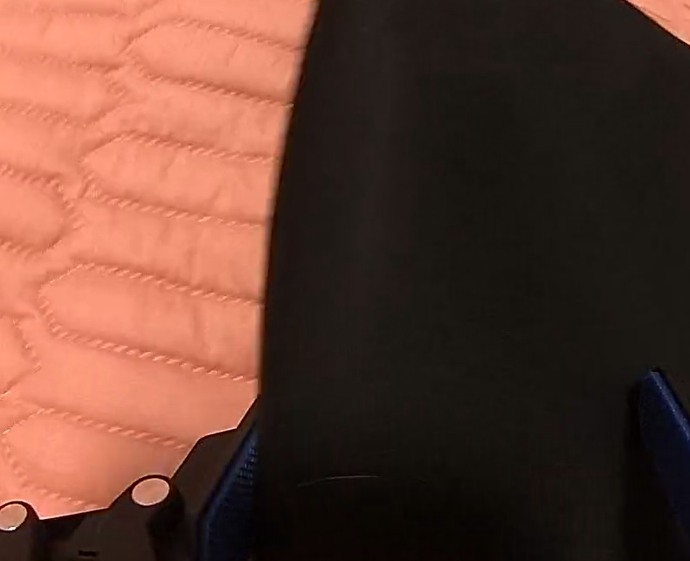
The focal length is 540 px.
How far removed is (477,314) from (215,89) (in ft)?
0.34

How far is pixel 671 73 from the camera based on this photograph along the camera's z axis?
0.17m

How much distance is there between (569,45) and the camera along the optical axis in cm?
16.2

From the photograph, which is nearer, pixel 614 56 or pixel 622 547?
pixel 622 547

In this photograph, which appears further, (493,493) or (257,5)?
(257,5)

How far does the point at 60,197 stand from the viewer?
0.466ft

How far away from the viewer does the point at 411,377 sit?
0.394ft

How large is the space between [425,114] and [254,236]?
0.06 meters

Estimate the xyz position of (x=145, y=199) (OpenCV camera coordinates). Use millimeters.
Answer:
(-58, -22, 147)

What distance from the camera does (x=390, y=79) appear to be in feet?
0.47

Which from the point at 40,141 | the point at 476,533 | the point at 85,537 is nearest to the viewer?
the point at 85,537

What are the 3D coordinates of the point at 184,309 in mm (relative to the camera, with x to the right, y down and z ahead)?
(-43, 8, 139)

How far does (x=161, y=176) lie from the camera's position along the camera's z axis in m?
0.15

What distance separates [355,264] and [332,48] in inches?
2.73

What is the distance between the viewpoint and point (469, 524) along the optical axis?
0.363 ft

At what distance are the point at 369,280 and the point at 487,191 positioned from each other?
0.04m

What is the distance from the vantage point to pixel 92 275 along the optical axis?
0.14m
